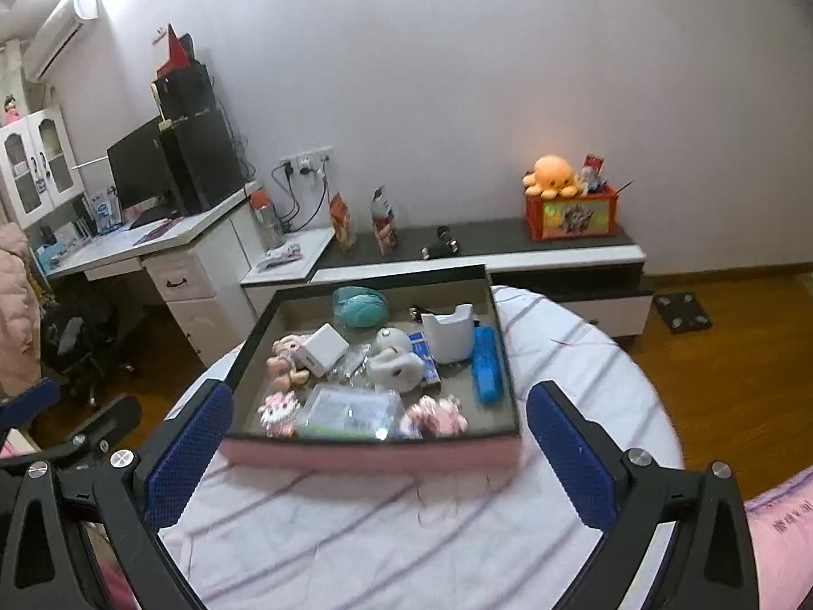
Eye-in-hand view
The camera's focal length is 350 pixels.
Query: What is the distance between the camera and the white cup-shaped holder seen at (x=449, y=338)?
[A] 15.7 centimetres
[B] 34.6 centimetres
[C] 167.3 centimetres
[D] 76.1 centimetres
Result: [B]
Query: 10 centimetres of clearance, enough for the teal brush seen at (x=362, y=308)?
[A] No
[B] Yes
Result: [B]
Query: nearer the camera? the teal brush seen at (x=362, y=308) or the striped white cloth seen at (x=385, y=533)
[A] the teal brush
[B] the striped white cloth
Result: [B]
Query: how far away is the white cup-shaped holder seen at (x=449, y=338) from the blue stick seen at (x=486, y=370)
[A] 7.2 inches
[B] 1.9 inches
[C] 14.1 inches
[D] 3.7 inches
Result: [B]
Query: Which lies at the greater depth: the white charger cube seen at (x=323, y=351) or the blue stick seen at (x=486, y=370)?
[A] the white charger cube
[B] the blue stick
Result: [A]
